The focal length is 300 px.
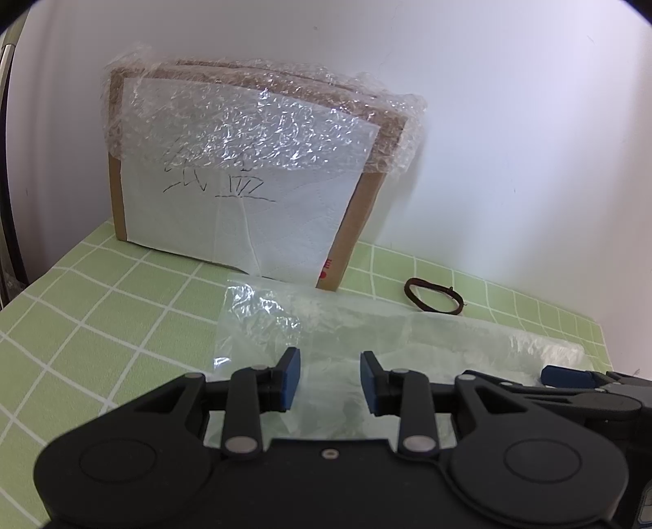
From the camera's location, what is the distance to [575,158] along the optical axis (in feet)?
0.846

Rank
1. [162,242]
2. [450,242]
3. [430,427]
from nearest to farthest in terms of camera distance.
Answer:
[430,427]
[162,242]
[450,242]

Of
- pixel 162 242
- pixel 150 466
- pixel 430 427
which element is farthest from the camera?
pixel 162 242

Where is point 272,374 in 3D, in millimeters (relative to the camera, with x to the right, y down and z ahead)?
(-21, 34, 99)

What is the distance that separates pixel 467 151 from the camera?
0.275 meters

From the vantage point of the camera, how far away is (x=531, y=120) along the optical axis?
244 mm

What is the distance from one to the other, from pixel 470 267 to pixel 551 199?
0.462ft

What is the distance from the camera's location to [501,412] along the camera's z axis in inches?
2.80

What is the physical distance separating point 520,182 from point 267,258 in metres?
0.286

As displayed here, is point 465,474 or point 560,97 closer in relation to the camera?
point 465,474

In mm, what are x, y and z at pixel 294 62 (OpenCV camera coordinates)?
(-36, -194, 225)

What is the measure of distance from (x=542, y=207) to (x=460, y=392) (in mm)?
331

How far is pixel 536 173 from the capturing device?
27.8 centimetres

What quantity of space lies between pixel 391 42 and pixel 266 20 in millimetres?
117

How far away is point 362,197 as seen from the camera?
194 mm

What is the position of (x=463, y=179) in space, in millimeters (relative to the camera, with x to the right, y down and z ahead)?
(139, -102, 293)

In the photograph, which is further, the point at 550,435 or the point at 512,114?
the point at 512,114

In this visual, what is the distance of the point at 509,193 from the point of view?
0.971 feet

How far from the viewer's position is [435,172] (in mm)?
292

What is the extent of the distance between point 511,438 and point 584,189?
0.392 metres

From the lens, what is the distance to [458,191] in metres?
0.301

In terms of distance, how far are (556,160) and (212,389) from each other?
1.272ft

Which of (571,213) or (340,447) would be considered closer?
(340,447)
